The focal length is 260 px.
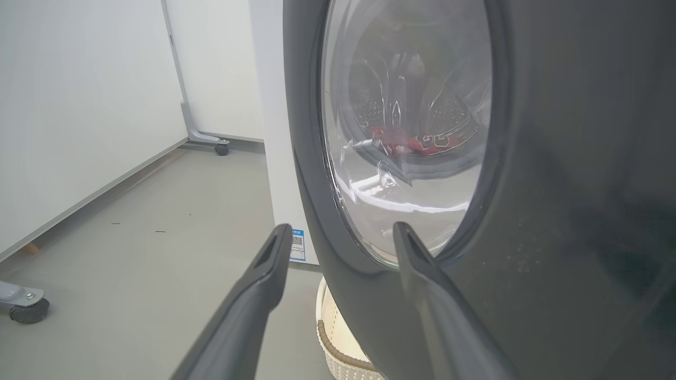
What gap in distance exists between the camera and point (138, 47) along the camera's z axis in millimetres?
831

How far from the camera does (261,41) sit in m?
0.379

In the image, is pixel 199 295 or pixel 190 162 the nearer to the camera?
pixel 199 295

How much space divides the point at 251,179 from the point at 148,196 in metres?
0.353

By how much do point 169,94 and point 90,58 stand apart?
1.056 ft

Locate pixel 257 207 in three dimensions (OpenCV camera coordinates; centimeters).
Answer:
(-26.3, 7.5, 86.0)

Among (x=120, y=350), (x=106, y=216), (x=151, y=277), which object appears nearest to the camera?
(x=120, y=350)

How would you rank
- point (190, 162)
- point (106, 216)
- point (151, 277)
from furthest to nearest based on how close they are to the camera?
point (190, 162), point (106, 216), point (151, 277)

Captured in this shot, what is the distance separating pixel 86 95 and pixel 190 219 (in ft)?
1.522

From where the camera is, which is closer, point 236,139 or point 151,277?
point 151,277

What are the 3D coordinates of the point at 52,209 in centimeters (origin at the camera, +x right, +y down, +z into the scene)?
(-78.7, 6.7, 67.4)

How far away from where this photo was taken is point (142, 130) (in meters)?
0.927

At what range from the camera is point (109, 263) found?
0.638 meters

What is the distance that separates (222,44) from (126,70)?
0.328 m

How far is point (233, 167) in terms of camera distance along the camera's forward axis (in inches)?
42.62

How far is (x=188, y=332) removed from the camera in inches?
19.58

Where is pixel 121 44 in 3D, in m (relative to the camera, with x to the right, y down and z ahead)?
(-0.675, -0.444, 0.774)

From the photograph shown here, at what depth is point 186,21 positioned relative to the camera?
906 mm

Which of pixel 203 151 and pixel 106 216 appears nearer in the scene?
pixel 106 216

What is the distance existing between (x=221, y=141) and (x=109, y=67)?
0.475 meters

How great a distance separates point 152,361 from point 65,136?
25.99 inches

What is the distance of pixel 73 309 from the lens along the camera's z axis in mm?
525

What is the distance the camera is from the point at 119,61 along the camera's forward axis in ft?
2.556
